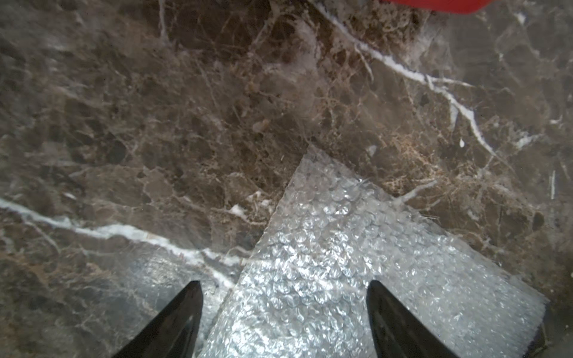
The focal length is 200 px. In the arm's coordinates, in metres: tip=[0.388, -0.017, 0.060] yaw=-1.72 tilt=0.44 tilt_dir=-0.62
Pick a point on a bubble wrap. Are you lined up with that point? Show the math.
Bubble wrap: pixel (339, 239)
Where the gripper would land: (269, 250)
Error right in the picture ≈ 0.053 m
Error up in the picture ≈ 0.003 m
Picture right, in the arm's axes = (cos(yaw), sin(yaw)) = (cos(-1.72), sin(-1.72)) = (-0.149, -0.989)
Picture up, in the arm's axes = (-sin(yaw), cos(yaw)) = (0.989, -0.149)
Move = error right × picture right + error up × picture up = 0.053 × (-0.149, -0.989) + 0.003 × (0.989, -0.149) = (-0.005, -0.053) m
Goal = tip + move = (0.388, -0.017) + (-0.005, -0.053) = (0.383, -0.070) m
Distance to move = √((-0.005)² + (-0.053)²) = 0.053 m
Lined up (within 0.02 m)? 0.053 ≥ 0.02, so no
